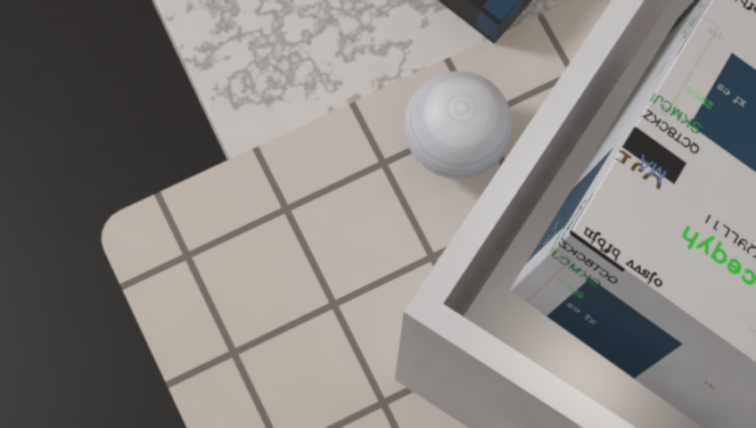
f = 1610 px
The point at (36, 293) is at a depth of 1733 millimetres.
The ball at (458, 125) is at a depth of 820 millimetres.
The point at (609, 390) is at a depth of 837 millimetres.
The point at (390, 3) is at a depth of 898 millimetres.
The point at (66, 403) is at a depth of 1701 millimetres.
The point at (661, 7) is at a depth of 853 millimetres.
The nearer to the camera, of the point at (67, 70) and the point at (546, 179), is the point at (546, 179).
